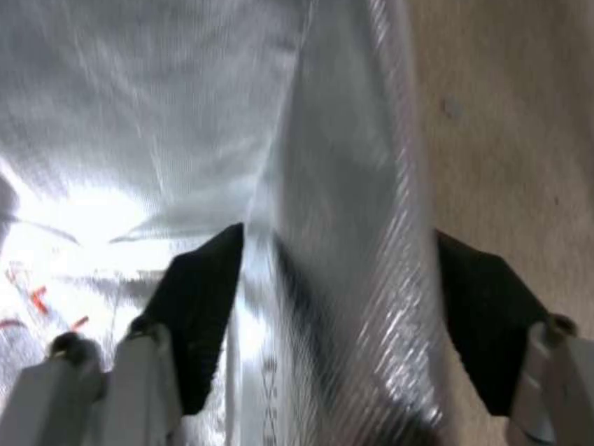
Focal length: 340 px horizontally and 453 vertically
Input: Tell me how far into the scene point column 483, row 23 sits, measured from the camera.
a: 35.0 cm b: 22.9 cm c: 53.7 cm
Output: c
Input: Would you say point column 429, row 55 or point column 575, row 15 is farther from the camera?
a: point column 575, row 15 b: point column 429, row 55
Output: a
Input: How far does point column 485, row 71 lie from the point of view of this shot?
a: 107.1 cm b: 11.3 cm c: 23.9 cm d: 50.5 cm
Output: d
Input: From the camera, how far is point column 551, row 52?
a: 56.5 cm b: 113.4 cm
Output: a
Input: What's the depth of point column 470, row 108 in this frame?
a: 10.7 cm b: 47.2 cm c: 22.5 cm d: 5.1 cm
Output: b
Input: I want to know how far point column 560, row 159 is from the camera.
a: 106.2 cm b: 48.9 cm
Output: b
Input: For the log: distance between point column 575, row 15 and point column 485, row 71?
a: 126.9 cm b: 59.7 cm c: 28.1 cm
Output: c
